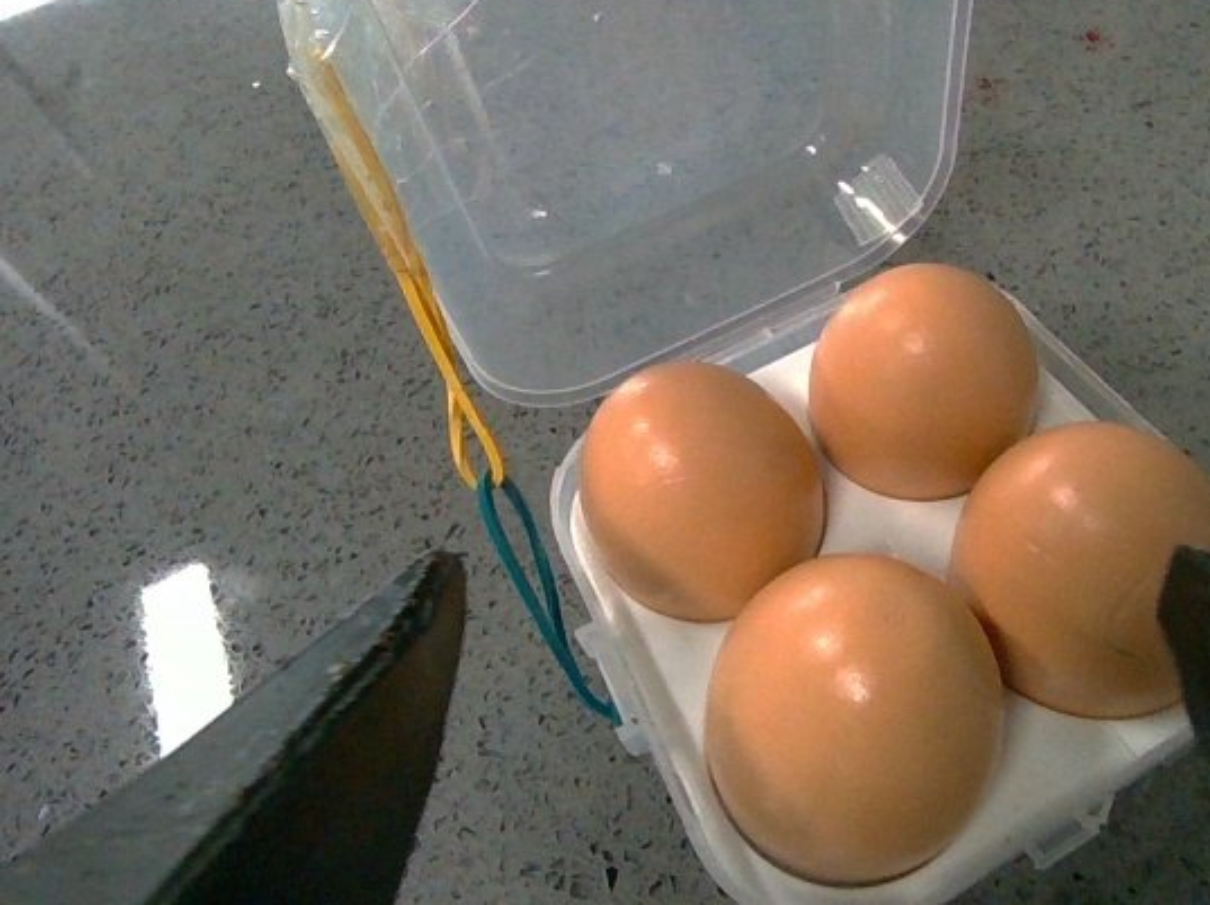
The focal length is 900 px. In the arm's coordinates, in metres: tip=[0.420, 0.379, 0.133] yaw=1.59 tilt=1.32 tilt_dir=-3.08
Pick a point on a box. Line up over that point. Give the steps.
Box: at (1024, 813)
Going straight down, the gripper lands at: (804, 645)
Offset right in the picture ≈ 0.027 m
Offset up in the picture ≈ -0.012 m
Picture right, in the arm's axes = (cos(yaw), sin(yaw)) = (cos(1.59), sin(1.59)) = (-0.019, 1.000)
Picture up, in the arm's axes = (-sin(yaw), cos(yaw)) = (-1.000, -0.019)
Move = offset right × picture right + offset up × picture up = 0.027 × (-0.019, 1.000) + (-0.012) × (-1.000, -0.019) = (0.011, 0.027) m
New position = tip + move = (0.420, 0.379) + (0.011, 0.027) = (0.431, 0.406) m
Distance to move = √(0.011² + 0.027²) = 0.029 m
Lined up before moving (within 0.02 m)? 0.029 ≥ 0.02, so no
